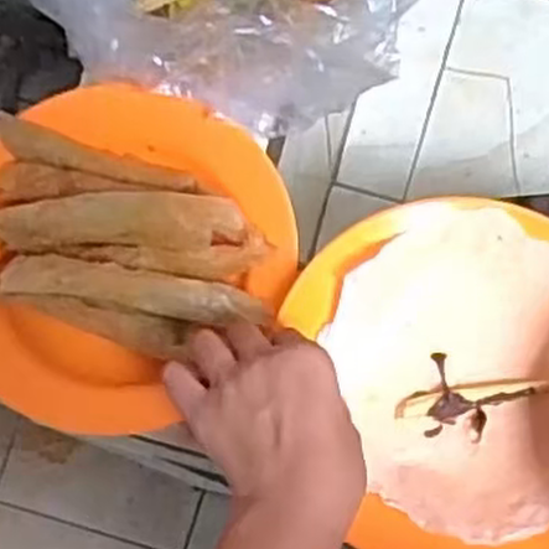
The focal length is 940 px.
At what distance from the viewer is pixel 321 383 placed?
451 millimetres

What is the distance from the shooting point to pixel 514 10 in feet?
3.10

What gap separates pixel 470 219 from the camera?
0.54 meters

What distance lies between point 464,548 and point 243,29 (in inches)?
12.14

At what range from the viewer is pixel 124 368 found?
588 mm

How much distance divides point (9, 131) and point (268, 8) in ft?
0.57

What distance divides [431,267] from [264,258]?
9.9 centimetres

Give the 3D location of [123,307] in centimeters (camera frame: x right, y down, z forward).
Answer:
(-8.7, 2.1, 55.7)

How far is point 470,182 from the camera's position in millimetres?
902

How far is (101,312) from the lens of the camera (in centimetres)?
55.9

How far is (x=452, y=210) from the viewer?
0.54 m

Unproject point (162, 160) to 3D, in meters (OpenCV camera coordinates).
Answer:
(-0.069, -0.069, 0.615)

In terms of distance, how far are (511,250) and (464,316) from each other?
0.151 feet

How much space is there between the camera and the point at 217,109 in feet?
1.94

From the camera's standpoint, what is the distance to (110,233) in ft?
1.87

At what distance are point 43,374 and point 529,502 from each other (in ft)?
0.99

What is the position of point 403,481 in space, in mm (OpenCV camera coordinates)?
(73, 117, 516)
